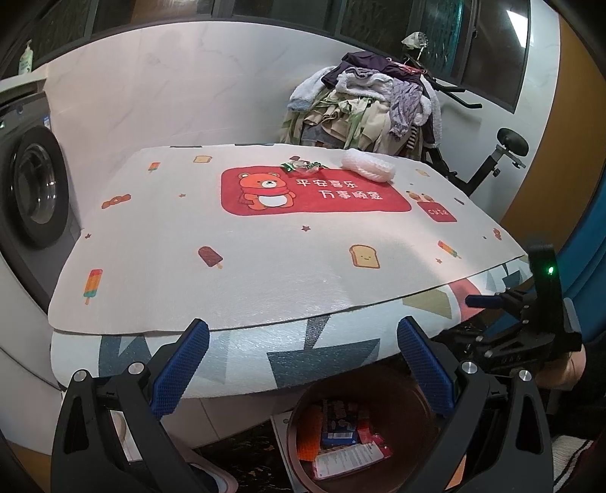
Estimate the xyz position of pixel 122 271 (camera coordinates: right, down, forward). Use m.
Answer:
(-0.219, 0.024, 0.224)

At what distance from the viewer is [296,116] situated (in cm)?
107.4

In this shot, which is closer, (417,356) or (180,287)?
(417,356)

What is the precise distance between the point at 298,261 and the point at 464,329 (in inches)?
8.16

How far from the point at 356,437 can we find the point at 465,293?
357mm

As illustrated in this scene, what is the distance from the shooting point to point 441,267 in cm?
32.5

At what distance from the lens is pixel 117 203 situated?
30.9 cm

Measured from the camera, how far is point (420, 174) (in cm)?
63.9

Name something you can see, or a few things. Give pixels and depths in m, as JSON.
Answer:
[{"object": "bear-print mat", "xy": [265, 243], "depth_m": 0.301}, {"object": "green candy wrapper", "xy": [301, 166], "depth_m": 0.457}]

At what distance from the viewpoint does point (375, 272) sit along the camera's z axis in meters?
0.294

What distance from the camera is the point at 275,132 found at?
1213 millimetres

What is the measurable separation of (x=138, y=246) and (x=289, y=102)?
1098 millimetres

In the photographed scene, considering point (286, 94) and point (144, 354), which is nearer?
point (144, 354)

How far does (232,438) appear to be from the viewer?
1.505 feet

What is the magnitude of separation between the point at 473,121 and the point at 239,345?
174.8cm

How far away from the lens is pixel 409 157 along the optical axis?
3.345 ft

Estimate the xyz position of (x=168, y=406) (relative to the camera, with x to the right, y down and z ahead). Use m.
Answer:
(-0.049, 0.057, 0.062)

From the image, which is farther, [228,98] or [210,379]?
[228,98]
